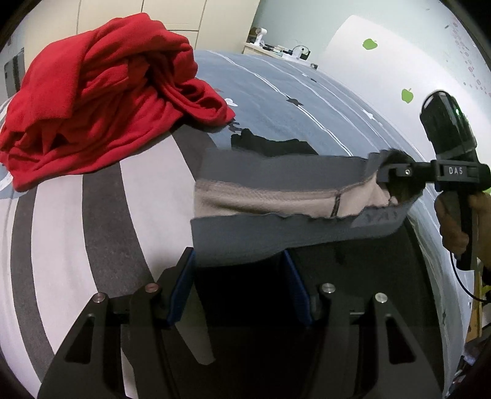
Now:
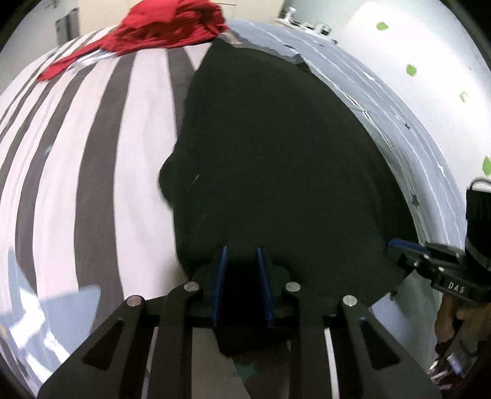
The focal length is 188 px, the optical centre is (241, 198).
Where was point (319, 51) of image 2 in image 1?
[319, 94]
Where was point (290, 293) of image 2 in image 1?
on the gripper
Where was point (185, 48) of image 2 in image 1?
[122, 177]
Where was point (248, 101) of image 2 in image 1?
out of view
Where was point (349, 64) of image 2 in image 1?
[349, 103]
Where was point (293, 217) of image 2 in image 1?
out of view
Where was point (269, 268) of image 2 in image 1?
on the gripper
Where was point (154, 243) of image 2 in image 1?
out of view
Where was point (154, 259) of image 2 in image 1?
out of view
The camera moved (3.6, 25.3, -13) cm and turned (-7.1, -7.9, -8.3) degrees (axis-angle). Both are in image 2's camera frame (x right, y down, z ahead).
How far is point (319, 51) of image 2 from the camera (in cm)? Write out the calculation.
Match in image 1: (319, 94)
Lens distortion: too large to triangulate
Depth ≈ 52.2 cm
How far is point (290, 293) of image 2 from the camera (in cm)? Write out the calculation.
Match in image 1: it moves with the camera, so can't triangulate
Depth ≈ 7.0 cm
